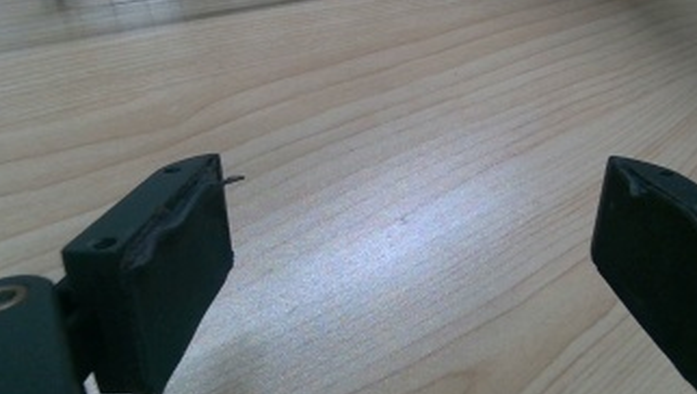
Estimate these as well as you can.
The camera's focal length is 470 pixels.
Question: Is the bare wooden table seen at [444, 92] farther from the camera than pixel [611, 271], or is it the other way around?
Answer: the bare wooden table seen at [444, 92]

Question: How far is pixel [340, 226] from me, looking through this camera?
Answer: 16.1 centimetres

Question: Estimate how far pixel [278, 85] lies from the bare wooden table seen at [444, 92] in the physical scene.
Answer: 7.2 centimetres

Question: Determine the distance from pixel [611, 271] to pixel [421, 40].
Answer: 15.7 centimetres

